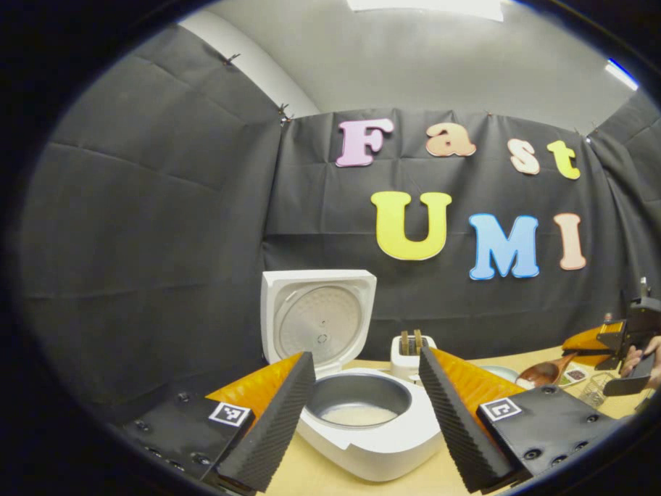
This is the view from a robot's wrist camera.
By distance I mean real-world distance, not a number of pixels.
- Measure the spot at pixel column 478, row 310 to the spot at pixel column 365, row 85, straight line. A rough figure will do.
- 2889 millimeters
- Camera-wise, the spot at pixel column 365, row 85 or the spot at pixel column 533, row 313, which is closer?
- the spot at pixel column 533, row 313
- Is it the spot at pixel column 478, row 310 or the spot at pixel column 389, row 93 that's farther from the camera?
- the spot at pixel column 389, row 93
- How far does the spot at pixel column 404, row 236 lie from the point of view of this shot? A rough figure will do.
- 950 millimeters
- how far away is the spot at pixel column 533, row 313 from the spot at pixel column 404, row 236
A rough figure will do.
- 732 millimeters
